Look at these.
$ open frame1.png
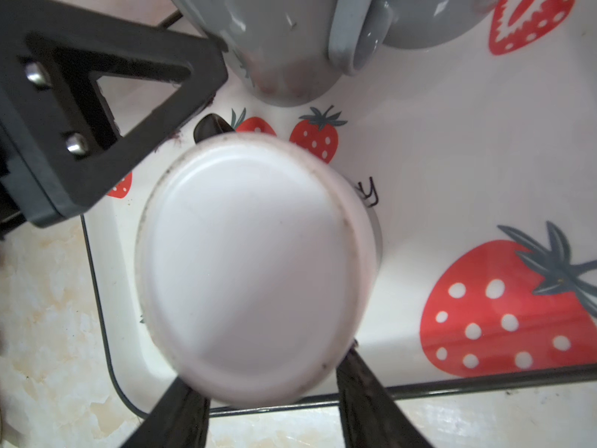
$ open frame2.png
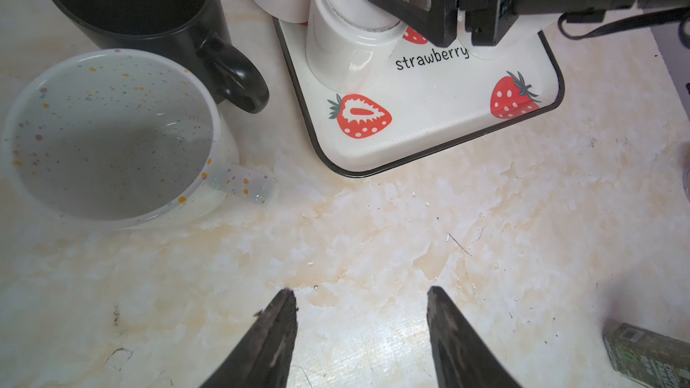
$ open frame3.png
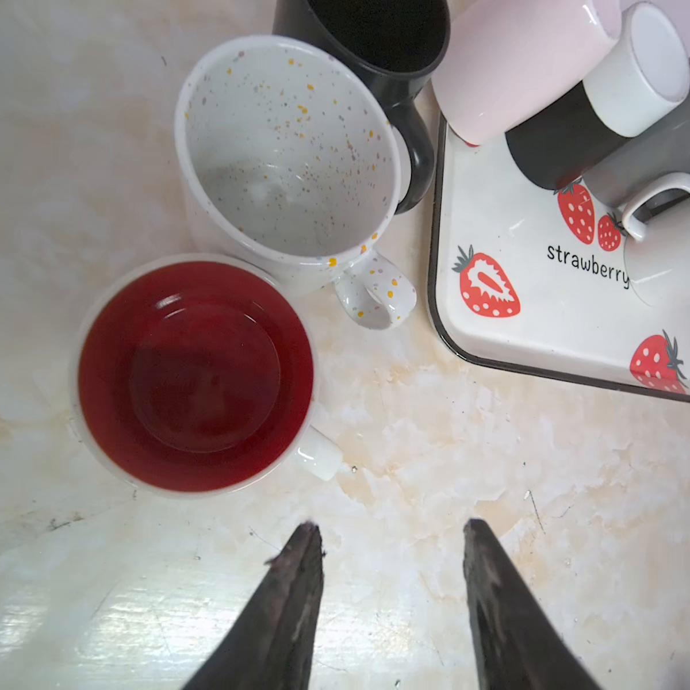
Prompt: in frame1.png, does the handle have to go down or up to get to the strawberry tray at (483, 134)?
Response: Down.

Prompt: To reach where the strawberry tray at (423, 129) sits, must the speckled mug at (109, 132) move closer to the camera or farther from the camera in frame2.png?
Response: Farther.

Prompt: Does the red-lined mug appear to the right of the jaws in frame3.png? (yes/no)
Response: No.

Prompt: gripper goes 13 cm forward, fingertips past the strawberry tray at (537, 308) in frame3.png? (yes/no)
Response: No.

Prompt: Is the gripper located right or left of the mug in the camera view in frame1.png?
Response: Right.

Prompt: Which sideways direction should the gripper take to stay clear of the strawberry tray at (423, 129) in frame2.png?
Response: Left.

